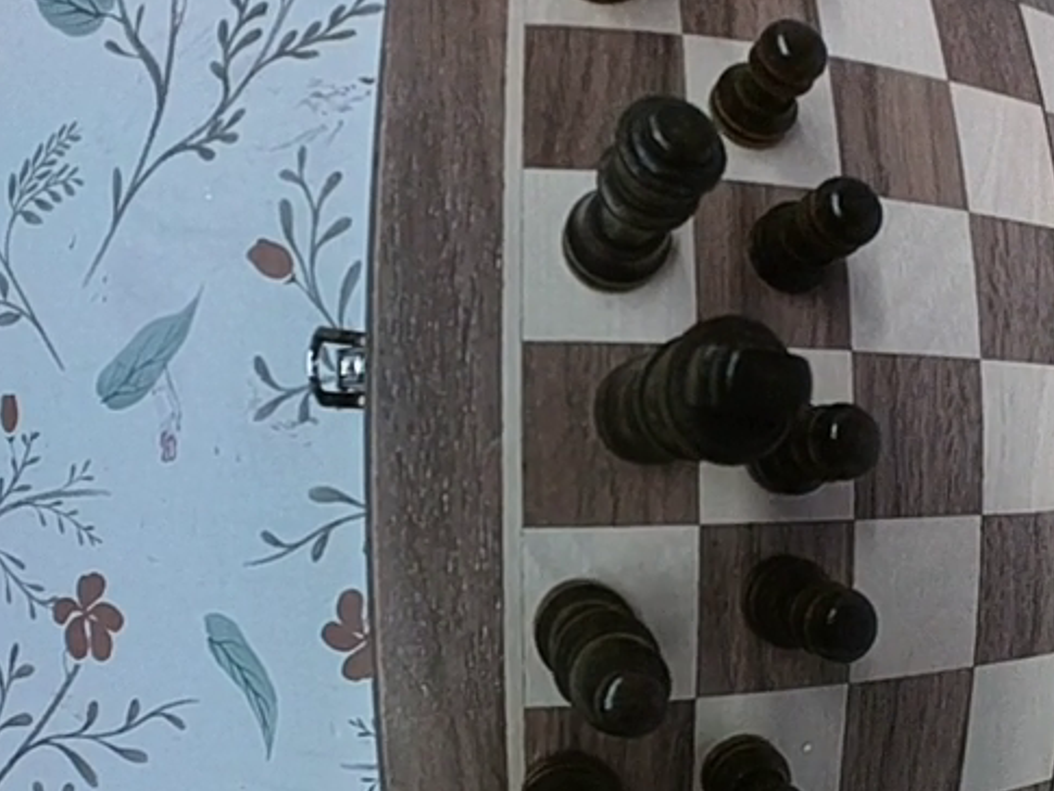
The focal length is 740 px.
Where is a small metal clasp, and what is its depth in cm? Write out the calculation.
Position in the image: (335, 350)
Edge pixels: (337, 329), (337, 407)
Span in pixels = 407 - 329 = 78 px
True span: about 1.4 cm
Distance from the camera = focal length * true span / span in pixels = 740 * 1.4 / 78 = 13.3 cm
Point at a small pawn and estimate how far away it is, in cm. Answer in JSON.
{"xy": [805, 233], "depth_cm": 10.8}
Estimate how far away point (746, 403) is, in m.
0.07
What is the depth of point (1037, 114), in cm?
13.1
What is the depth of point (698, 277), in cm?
12.3
